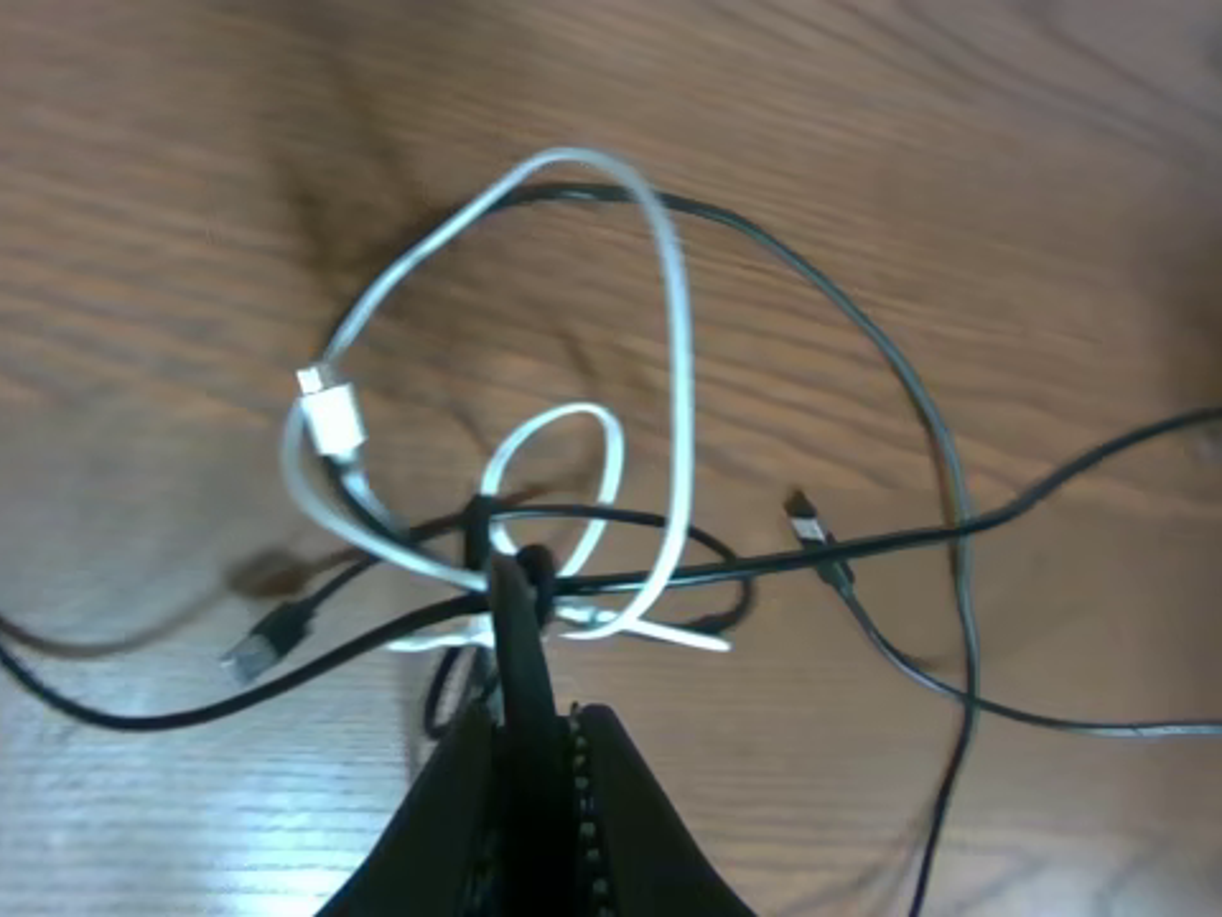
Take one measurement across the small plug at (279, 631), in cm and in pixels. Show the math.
Real size ≈ 3.6 cm
Opposite edges: (232, 675), (309, 604)
Size in the image = √((309 - 232)² + (675 - 604)²) = 105 px
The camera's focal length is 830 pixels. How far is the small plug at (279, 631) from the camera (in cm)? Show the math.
Depth = focal length · real size / size in the image = 830 · 3.6 / 105 = 28.5 cm
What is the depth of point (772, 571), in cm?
36.3
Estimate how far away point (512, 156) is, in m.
0.317
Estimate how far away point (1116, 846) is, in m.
0.445
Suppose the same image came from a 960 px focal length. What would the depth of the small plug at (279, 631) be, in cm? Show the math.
Depth = focal length · real size / size in the image = 960 · 3.6 / 105 = 32.9 cm
